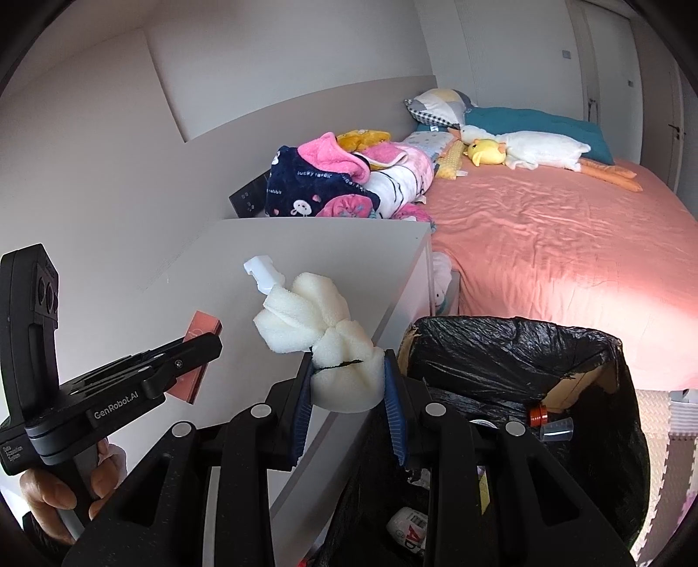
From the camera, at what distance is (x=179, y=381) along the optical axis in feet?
0.471

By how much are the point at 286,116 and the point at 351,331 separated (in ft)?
2.630

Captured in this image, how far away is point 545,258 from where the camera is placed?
61.0 cm

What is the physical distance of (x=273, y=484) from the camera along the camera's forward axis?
15.9cm

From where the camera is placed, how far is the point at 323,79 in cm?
74.7

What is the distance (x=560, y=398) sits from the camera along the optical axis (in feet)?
1.061

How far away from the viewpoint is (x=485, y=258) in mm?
672

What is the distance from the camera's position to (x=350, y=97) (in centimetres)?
90.6

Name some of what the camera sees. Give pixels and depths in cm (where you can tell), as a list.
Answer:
- orange cap (535, 414): 33.9 cm
- small clear cup (556, 425)
- plush goose (536, 150): 95.9 cm
- bed (545, 244): 64.5 cm
- white sponge brush (331, 344): 10.8 cm
- black bag (501, 349): 30.8 cm

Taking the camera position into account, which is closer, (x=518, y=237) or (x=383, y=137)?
(x=518, y=237)

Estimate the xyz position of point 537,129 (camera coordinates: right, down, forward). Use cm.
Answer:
(107.4, -94.1, 102.9)

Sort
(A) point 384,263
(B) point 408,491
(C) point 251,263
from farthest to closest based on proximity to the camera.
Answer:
(B) point 408,491
(A) point 384,263
(C) point 251,263

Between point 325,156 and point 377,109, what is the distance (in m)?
0.835

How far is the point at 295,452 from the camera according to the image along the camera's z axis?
6.9 cm

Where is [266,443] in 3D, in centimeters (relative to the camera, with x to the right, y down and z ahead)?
(-2.4, 4.4, 6.7)

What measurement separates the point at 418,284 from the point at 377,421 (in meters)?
0.177

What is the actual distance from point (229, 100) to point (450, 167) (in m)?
0.954

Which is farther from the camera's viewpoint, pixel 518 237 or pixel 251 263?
pixel 518 237
